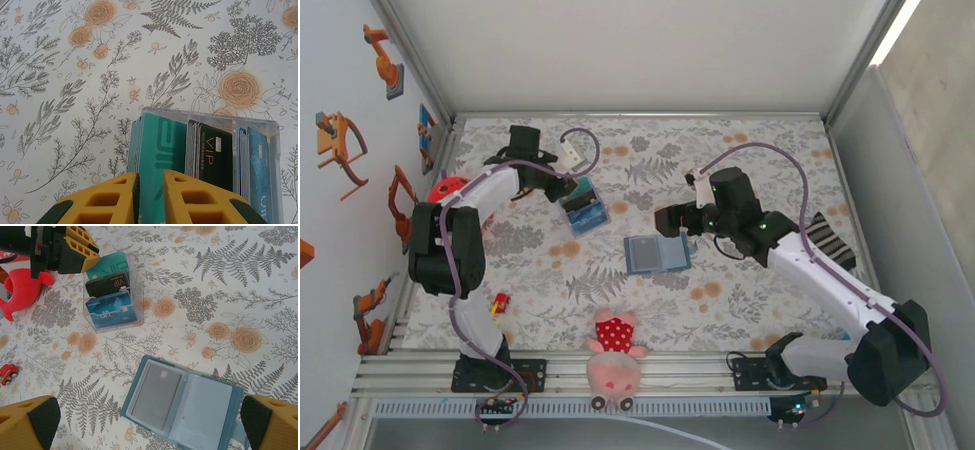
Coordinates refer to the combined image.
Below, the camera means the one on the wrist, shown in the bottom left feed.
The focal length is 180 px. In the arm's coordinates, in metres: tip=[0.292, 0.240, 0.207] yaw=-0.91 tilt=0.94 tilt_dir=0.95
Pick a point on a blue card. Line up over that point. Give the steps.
Blue card: at (111, 310)
Where the gripper would land: (199, 414)
Offset right in the image ≈ -0.137 m
Offset up in the image ≈ 0.180 m
Image right, in the arm's axes = (cos(yaw), sin(yaw)) = (cos(-0.91), sin(-0.91)) = (0.614, -0.790)
Image up, in the arm's axes = (-sin(yaw), cos(yaw)) = (0.790, 0.614)
Move = offset right · image right + offset up · image up = -0.137 · (0.614, -0.790) + 0.180 · (0.790, 0.614) = (0.058, 0.219) m
New position = tip + move = (0.292, 0.240) + (0.058, 0.219) = (0.350, 0.459) m
Length of the move = √(0.058² + 0.219²) = 0.227 m
Lined up before the move (within 0.02 m)? 0.227 ≥ 0.02, so no
